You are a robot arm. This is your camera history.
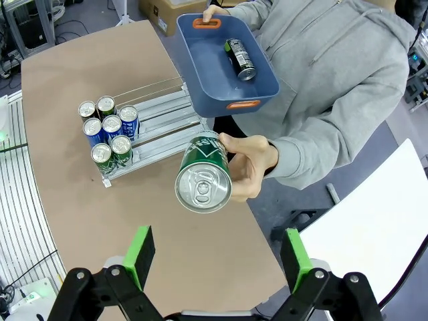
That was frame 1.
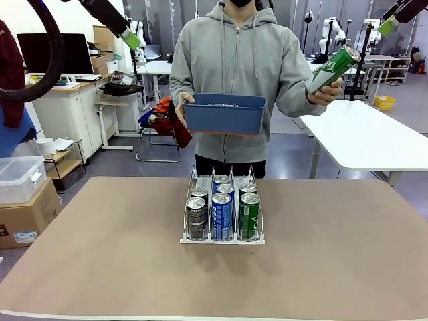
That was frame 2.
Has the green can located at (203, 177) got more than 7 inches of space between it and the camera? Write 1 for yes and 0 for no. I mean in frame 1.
1
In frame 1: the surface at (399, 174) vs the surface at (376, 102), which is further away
Between the surface at (399, 174) and the surface at (376, 102), the one lying at greater depth is the surface at (399, 174).
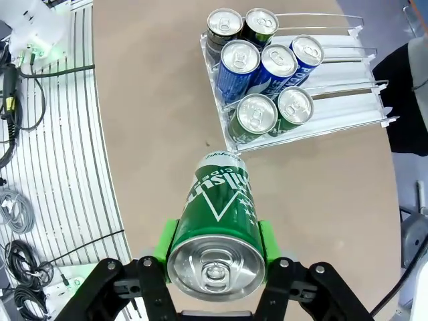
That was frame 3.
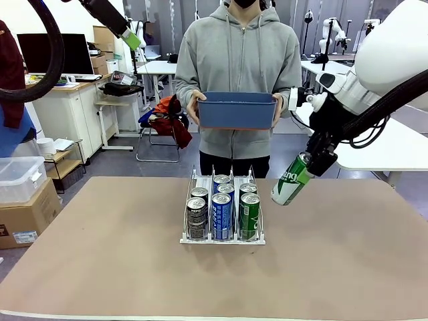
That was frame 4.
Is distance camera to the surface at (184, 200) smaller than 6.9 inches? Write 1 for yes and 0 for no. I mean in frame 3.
0
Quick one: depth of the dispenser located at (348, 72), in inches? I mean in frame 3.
The distance from the camera to the dispenser located at (348, 72) comes out to 17.2 inches.
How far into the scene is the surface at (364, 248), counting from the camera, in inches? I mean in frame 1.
The distance from the camera to the surface at (364, 248) is 32.6 inches.
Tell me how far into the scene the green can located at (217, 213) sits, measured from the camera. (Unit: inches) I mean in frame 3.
The estimated depth of the green can located at (217, 213) from the camera is 4.5 inches.
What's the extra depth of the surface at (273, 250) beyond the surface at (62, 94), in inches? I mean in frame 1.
How much farther the surface at (273, 250) is than the surface at (62, 94) from the camera: 37.3 inches.
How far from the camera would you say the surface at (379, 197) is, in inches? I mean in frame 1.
The surface at (379, 197) lies at roughly 36.8 inches from the camera.
